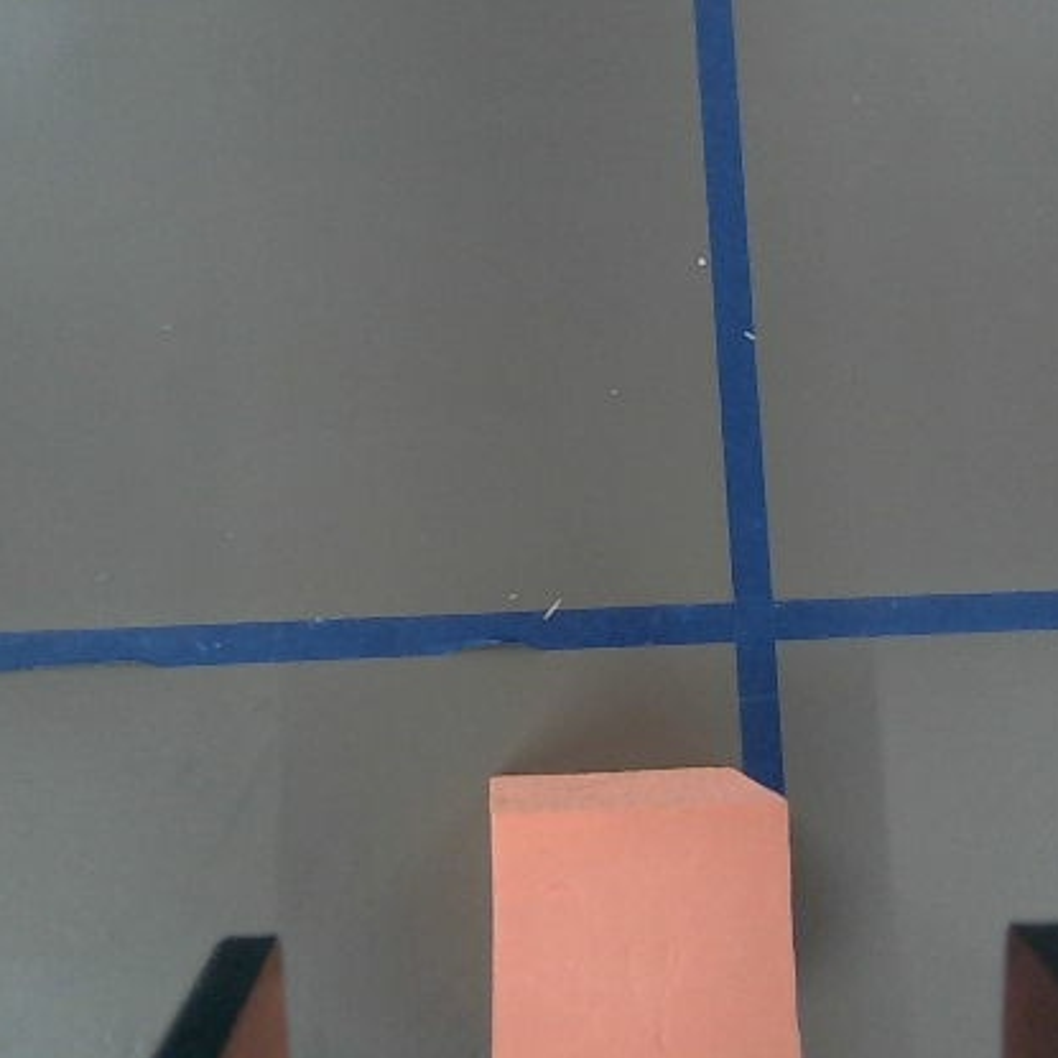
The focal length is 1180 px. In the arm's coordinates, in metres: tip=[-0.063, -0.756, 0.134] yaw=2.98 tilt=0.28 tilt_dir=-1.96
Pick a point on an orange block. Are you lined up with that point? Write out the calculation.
Orange block: at (641, 883)
Spot straight below the gripper: (594, 894)
Offset right in the image ≈ 0.009 m
Offset up in the image ≈ 0.001 m
Image right, in the arm's axes = (cos(yaw), sin(yaw)) = (cos(2.98), sin(2.98)) = (-0.987, 0.161)
Image up, in the arm's axes = (-sin(yaw), cos(yaw)) = (-0.161, -0.987)
Move = offset right · image right + offset up · image up = 0.009 · (-0.987, 0.161) + 0.001 · (-0.161, -0.987) = (-0.009, 0.000) m
New position = tip + move = (-0.063, -0.756) + (-0.009, 0.000) = (-0.072, -0.756) m
Length of the move = √((-0.009)² + 0.000²) = 0.009 m
Lined up (within 0.02 m)? 0.009 < 0.02, so yes
